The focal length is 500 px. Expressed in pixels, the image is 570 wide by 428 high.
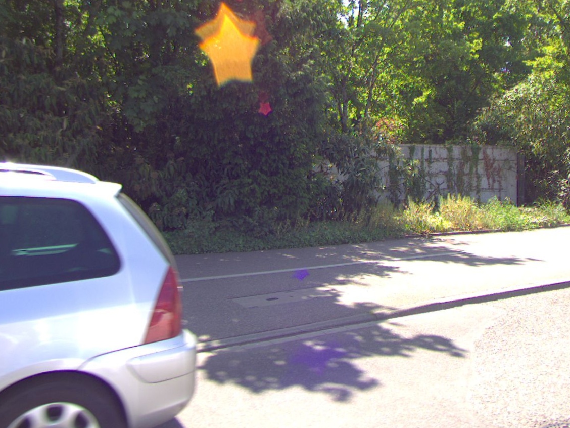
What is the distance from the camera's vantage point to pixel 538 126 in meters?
21.4

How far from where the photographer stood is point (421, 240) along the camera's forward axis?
10.0 metres

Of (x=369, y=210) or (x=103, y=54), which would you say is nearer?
(x=103, y=54)

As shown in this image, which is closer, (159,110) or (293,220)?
(293,220)

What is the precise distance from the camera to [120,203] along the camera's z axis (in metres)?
2.50

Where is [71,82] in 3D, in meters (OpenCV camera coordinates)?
(-3.89, -2.31, 8.94)

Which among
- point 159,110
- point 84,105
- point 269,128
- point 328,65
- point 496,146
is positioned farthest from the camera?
point 496,146

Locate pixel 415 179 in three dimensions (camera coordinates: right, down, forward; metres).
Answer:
(5.12, -1.32, 19.57)

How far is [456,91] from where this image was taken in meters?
35.6

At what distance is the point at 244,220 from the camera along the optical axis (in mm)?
2763

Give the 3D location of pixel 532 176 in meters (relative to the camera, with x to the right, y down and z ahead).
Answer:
(10.46, -1.53, 20.98)

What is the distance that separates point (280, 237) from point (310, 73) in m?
3.14

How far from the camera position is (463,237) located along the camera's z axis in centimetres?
1080

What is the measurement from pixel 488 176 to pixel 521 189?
314cm

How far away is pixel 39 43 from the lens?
9.09 metres

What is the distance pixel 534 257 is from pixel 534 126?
14606 millimetres

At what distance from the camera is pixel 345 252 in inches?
331

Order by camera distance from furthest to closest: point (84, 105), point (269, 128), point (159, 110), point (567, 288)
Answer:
point (159, 110) → point (269, 128) → point (84, 105) → point (567, 288)

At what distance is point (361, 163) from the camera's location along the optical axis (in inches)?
465

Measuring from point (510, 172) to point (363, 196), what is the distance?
11390 mm

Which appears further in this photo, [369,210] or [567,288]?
[369,210]

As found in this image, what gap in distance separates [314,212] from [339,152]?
5.21ft

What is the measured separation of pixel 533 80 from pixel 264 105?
15.3 meters
